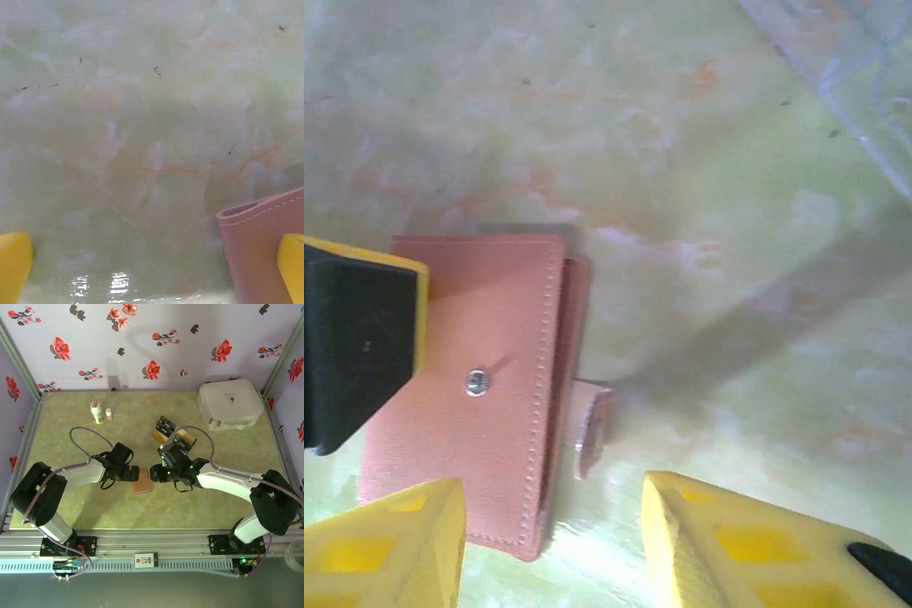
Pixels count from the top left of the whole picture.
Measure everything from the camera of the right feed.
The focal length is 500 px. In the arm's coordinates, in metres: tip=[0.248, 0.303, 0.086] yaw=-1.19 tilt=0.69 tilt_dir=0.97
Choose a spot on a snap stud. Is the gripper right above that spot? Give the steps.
Snap stud: pixel (476, 379)
Going straight down, the gripper lands at: (647, 442)
Error right in the image ≈ -0.055 m
Error up in the image ≈ 0.021 m
Image right, in the arm's axes = (cos(yaw), sin(yaw)) = (cos(-1.19), sin(-1.19)) = (0.372, -0.928)
Image up, in the arm's axes = (-sin(yaw), cos(yaw)) = (0.928, 0.372)
Move = error right × image right + error up × image up = -0.055 × (0.372, -0.928) + 0.021 × (0.928, 0.372) = (-0.001, 0.059) m
Goal = tip + move = (0.248, 0.303) + (-0.001, 0.059) = (0.247, 0.362) m
Distance to move = √((-0.001)² + 0.059²) = 0.059 m
Lined up (within 0.02 m)? 0.059 ≥ 0.02, so no
